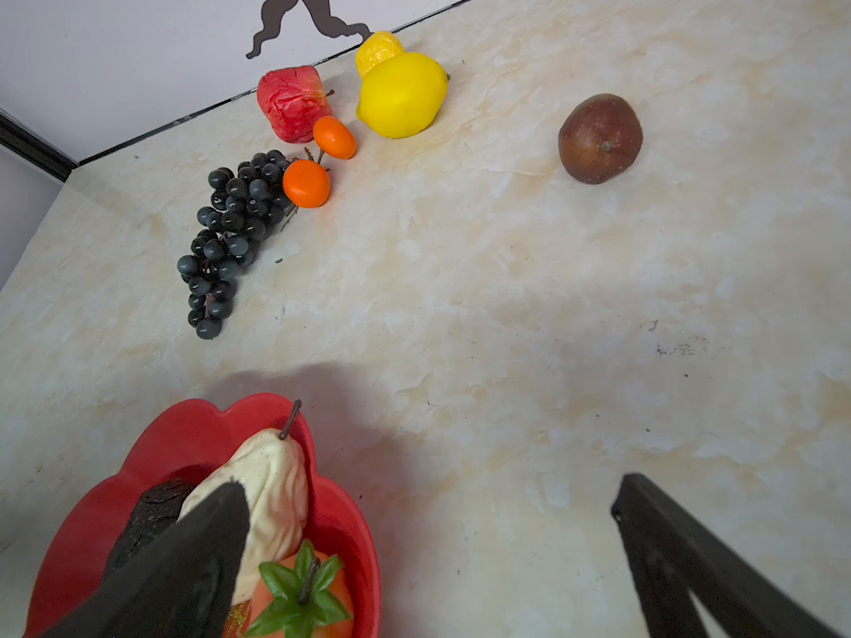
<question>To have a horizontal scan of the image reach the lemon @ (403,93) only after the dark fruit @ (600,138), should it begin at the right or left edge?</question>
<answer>right</answer>
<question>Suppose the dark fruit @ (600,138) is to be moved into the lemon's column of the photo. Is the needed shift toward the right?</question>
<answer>no</answer>
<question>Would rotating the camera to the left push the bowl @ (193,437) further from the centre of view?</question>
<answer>no</answer>
